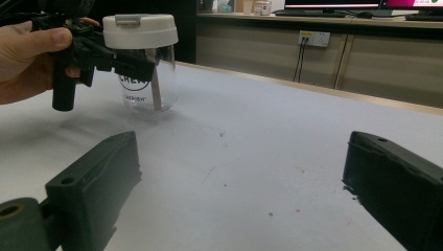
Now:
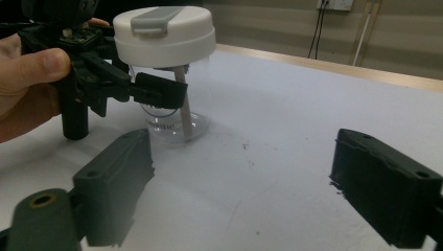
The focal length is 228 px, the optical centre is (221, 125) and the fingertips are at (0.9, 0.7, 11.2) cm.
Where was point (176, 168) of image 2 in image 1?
[151, 138]
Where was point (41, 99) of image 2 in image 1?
[40, 73]
